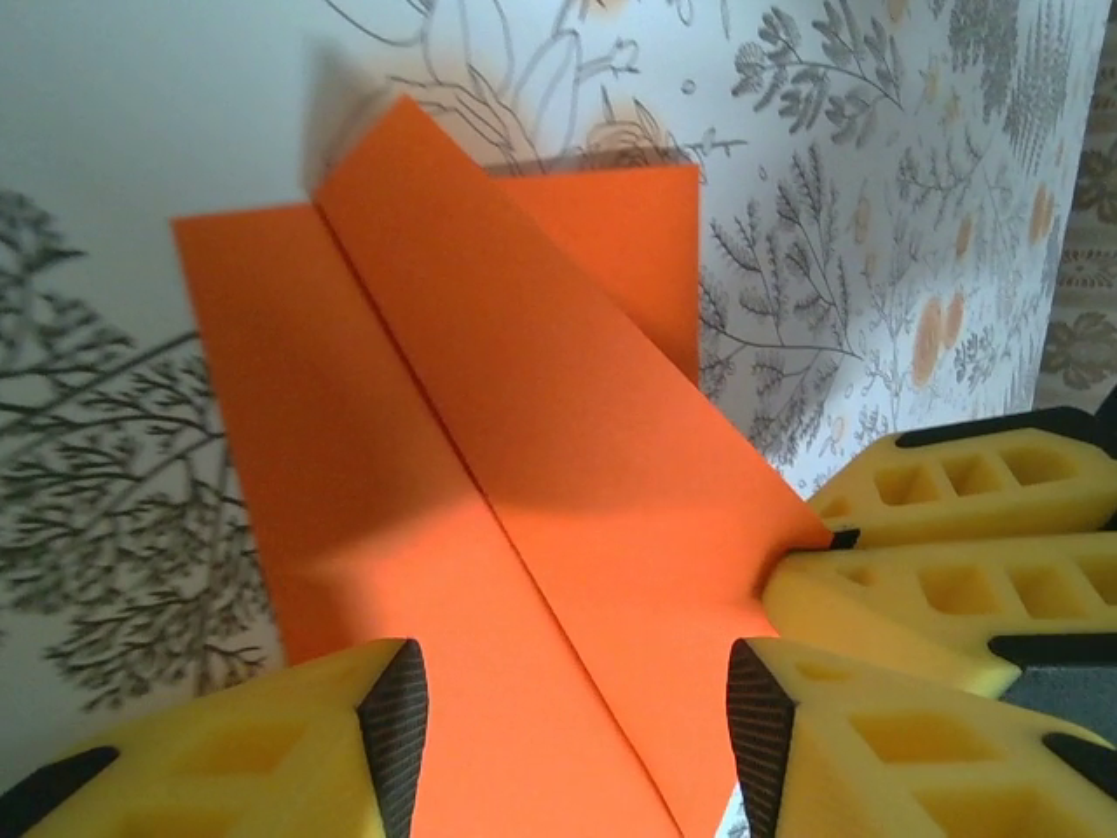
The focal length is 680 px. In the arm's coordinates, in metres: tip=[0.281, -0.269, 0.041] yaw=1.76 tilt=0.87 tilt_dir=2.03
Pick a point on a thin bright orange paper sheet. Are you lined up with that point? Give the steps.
Thin bright orange paper sheet: at (491, 479)
Going straight down, the gripper lands at: (455, 607)
Error right in the picture ~ 0.006 m
Error up in the picture ~ 0.021 m
Picture right, in the arm's axes = (cos(yaw), sin(yaw)) = (cos(1.76), sin(1.76)) = (-0.188, 0.982)
Picture up, in the arm's axes = (-sin(yaw), cos(yaw)) = (-0.982, -0.188)
Move = error right * picture right + error up * picture up = 0.006 * (-0.188, 0.982) + 0.021 * (-0.982, -0.188) = (-0.022, 0.002) m
Goal = tip + move = (0.281, -0.269) + (-0.022, 0.002) = (0.259, -0.267) m
Distance to move = sqrt((-0.022)**2 + 0.002**2) = 0.022 m
Lined up (within 0.02 m)? 0.022 >= 0.02, so no
